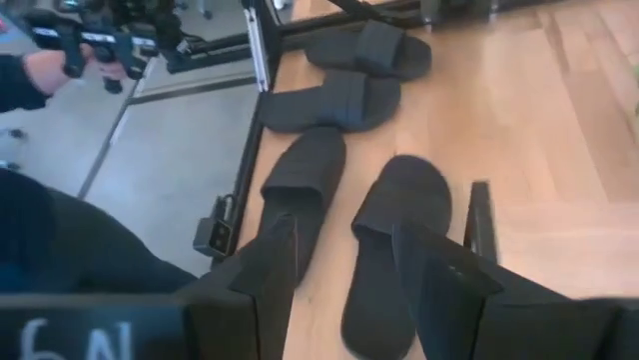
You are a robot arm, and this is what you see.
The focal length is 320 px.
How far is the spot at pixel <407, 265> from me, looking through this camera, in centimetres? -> ~9.3 cm
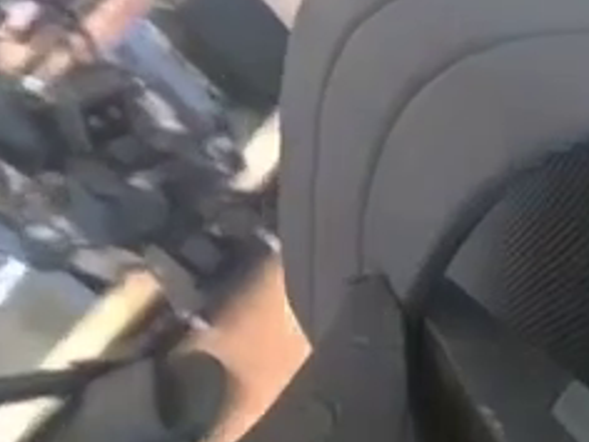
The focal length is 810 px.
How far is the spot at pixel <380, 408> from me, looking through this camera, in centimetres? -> ~6.9 cm
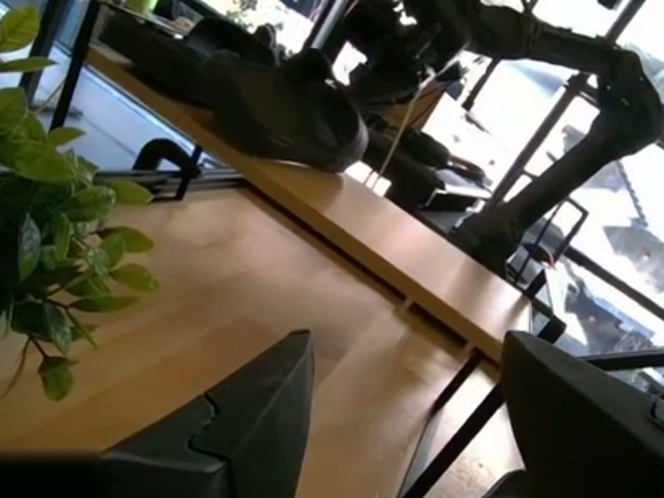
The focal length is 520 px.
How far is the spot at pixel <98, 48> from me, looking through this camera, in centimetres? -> ~41.3 cm
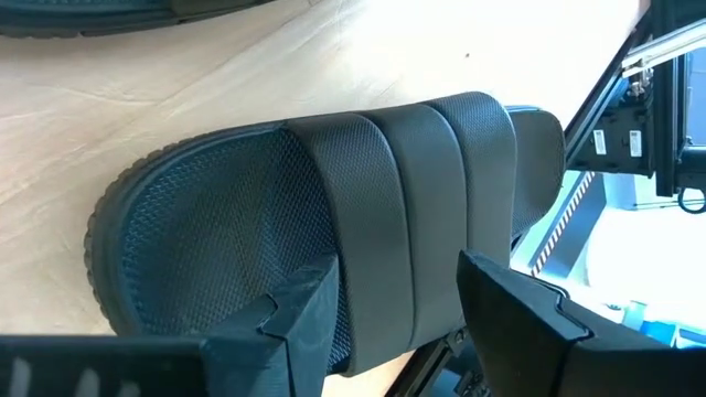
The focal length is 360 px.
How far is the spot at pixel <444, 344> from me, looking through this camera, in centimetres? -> ~23.3 cm
